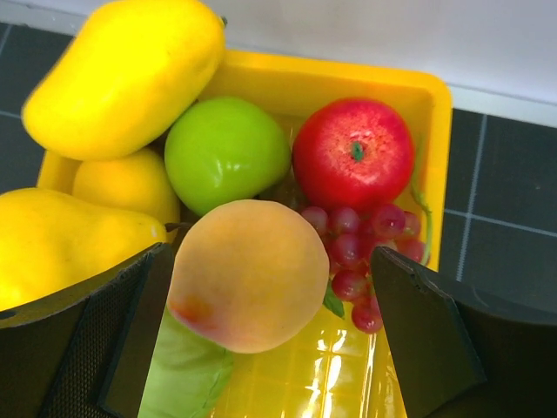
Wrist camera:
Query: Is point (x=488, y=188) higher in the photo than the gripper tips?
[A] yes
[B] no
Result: A
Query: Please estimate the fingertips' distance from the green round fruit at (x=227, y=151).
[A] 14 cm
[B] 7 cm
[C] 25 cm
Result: B
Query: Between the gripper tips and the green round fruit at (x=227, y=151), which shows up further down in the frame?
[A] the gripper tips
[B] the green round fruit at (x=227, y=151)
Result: A
